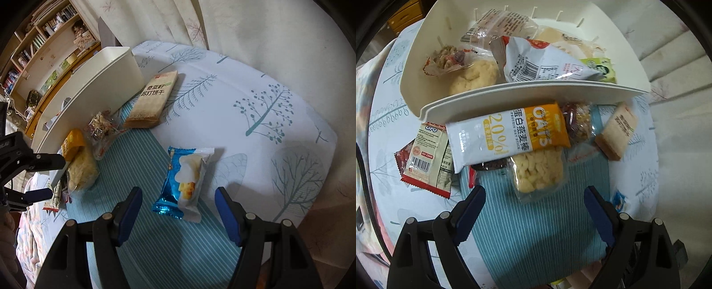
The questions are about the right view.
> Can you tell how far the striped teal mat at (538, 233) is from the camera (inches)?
~6.9in
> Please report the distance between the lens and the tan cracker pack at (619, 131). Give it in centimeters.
~20.5cm
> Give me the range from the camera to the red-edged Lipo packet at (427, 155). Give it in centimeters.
~12.6cm
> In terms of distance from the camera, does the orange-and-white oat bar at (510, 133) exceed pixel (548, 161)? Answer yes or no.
No
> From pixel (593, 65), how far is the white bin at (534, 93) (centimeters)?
~11.6cm
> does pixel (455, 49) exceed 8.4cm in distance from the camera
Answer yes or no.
Yes
